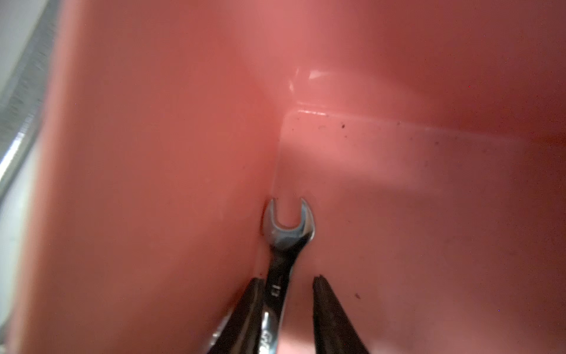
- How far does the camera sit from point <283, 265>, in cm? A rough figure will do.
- Approx. 9 cm
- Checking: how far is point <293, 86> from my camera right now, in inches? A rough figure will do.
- Approx. 4 in
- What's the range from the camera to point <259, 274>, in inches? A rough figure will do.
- Approx. 4 in
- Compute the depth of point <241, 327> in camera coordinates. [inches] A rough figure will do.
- Approx. 3 in
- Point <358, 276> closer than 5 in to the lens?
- Yes
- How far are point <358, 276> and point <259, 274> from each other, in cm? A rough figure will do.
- Approx. 5 cm
